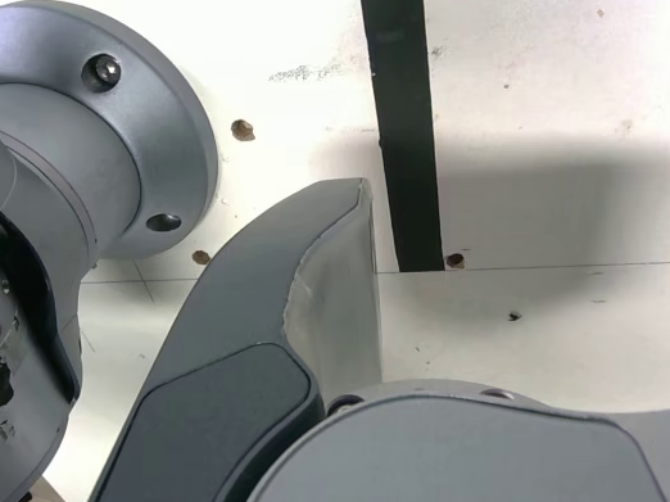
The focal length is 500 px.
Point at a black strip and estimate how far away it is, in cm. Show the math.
Pixel: (395, 87)
Endpoints: (375, 98), (430, 91)
Apparent size = sqrt((430 - 375)**2 + (98 - 91)**2) = 55 px
Actual size ~ 1.9 cm
Depth = focal length * actual size / apparent size = 500 * 1.9 / 55 = 17.3 cm
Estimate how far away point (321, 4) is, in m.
0.16
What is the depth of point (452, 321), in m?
0.24
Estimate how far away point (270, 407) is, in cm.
6.7
